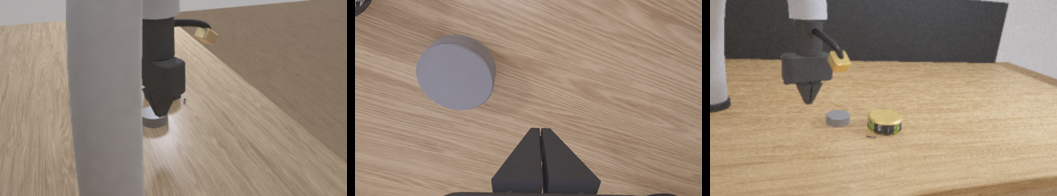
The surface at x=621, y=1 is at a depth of 16.0 centimetres.
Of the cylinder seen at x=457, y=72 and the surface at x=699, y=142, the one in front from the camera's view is the cylinder seen at x=457, y=72.
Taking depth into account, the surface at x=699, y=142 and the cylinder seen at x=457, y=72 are 26.8 centimetres apart.
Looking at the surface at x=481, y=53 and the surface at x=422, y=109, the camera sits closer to the surface at x=481, y=53.
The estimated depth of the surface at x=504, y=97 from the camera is 20.7 centimetres.
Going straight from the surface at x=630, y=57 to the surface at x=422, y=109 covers 19.7 centimetres.
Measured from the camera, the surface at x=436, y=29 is 16.9 centimetres away.
